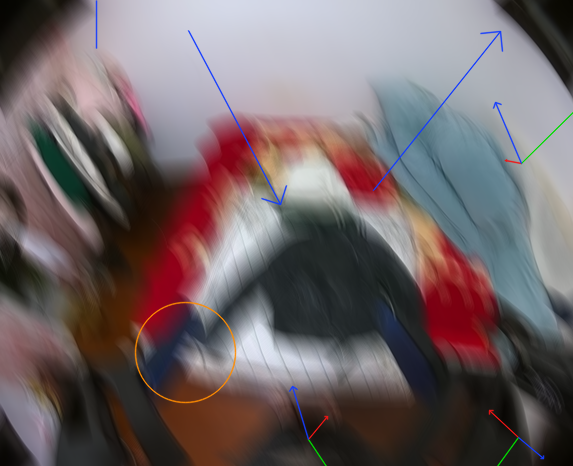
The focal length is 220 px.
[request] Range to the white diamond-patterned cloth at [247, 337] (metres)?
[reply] 0.689 m
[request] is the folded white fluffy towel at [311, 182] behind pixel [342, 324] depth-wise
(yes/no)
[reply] Yes
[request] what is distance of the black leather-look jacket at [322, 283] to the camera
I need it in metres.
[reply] 0.791 m
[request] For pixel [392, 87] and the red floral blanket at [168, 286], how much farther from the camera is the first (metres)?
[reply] 0.223 m
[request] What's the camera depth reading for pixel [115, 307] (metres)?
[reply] 1.153 m
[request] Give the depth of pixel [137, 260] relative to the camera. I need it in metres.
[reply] 1.339 m
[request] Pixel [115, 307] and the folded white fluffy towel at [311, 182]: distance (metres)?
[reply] 1.536 m
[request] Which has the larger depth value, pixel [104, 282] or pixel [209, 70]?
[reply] Pixel [104, 282]
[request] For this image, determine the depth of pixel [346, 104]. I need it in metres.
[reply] 1.238 m
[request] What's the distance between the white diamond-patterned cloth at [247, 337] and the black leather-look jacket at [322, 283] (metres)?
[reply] 0.329 m
